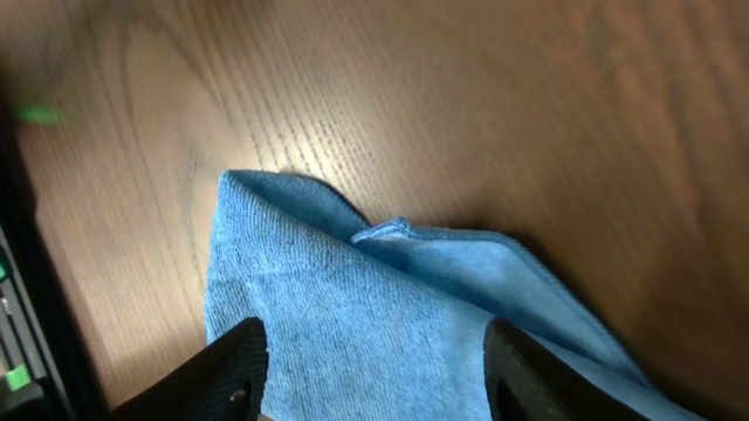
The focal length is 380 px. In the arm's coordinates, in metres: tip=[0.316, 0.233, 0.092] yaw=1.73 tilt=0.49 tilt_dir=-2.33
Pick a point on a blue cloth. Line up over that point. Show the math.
Blue cloth: pixel (376, 298)
Spot straight below the gripper: (430, 273)
Offset right in the image ≈ -0.022 m
Offset up in the image ≈ -0.010 m
Image right, in the arm's axes = (cos(yaw), sin(yaw)) = (cos(1.73), sin(1.73)) = (-0.159, 0.987)
Image up, in the arm's axes = (-sin(yaw), cos(yaw)) = (-0.987, -0.159)
Move = offset right · image right + offset up · image up = -0.022 · (-0.159, 0.987) + (-0.010) · (-0.987, -0.159) = (0.013, -0.020) m
Target = tip + move = (0.316, 0.233) + (0.013, -0.020) = (0.329, 0.213) m
Distance to move = √(0.013² + (-0.020)²) = 0.024 m
Lined up already (within 0.02 m)? 0.024 ≥ 0.02, so no
